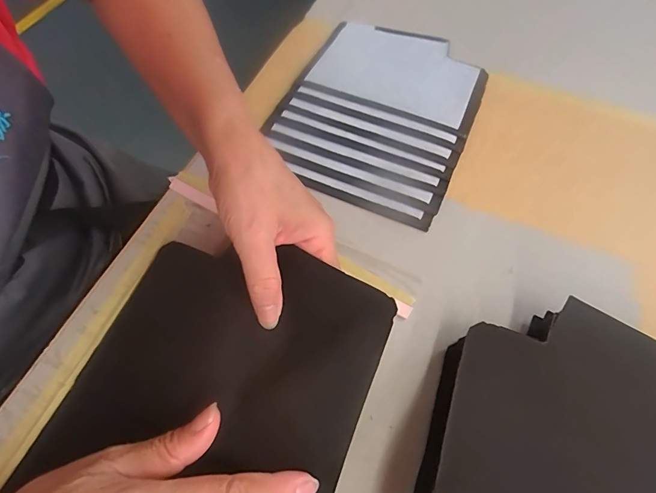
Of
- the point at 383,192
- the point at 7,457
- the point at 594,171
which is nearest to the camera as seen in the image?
the point at 7,457

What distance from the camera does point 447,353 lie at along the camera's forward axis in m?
0.269

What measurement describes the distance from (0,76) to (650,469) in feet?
1.320

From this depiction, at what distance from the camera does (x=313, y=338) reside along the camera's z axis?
0.256 meters

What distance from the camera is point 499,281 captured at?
11.74 inches

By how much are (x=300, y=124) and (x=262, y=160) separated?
0.448 feet

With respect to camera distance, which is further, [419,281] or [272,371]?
[419,281]

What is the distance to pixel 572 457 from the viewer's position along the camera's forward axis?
20.9 cm

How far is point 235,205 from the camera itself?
23.6cm

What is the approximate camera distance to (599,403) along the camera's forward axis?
224mm

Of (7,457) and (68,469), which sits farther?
(7,457)

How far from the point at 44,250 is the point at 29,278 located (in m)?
0.025

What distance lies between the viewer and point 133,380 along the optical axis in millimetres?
261

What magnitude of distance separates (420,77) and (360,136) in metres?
0.103

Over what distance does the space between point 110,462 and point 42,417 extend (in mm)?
72

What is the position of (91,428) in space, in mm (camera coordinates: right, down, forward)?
(-145, 111, 244)

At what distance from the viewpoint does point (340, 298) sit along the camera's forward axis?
0.252m

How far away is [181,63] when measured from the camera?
271 millimetres

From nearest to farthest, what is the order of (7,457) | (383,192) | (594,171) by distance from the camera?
(7,457)
(383,192)
(594,171)

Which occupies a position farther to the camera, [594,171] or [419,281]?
[594,171]

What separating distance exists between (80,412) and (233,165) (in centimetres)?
18.1

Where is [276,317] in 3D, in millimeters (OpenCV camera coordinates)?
(-34, 47, 261)

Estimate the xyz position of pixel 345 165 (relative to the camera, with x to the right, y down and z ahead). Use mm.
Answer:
(15, -70, 346)
